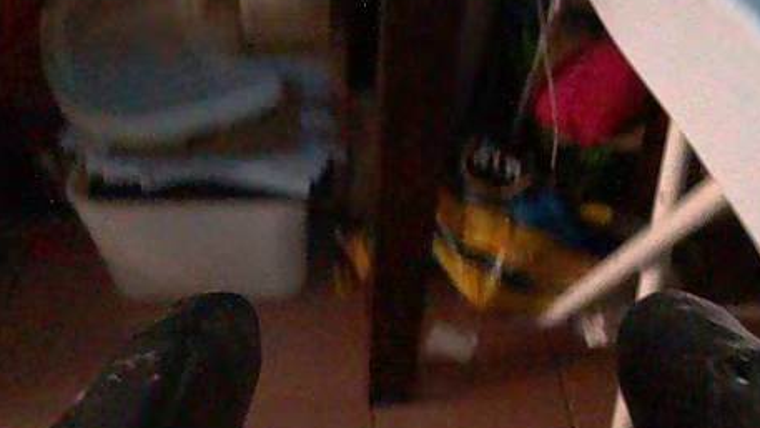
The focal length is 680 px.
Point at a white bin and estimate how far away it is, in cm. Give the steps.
Position in the image: (163, 247)
Opposite edges: (88, 231), (305, 263)
Size in the image = √((305 - 88)² + (263 - 231)²) = 219 px
Physical size ≈ 28.8 cm
Distance = focal length × physical size / size in the image = 680 × 28.8 / 219 = 89.4 cm
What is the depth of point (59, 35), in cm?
92.4
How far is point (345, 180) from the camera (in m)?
0.90
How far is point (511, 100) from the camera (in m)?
0.99
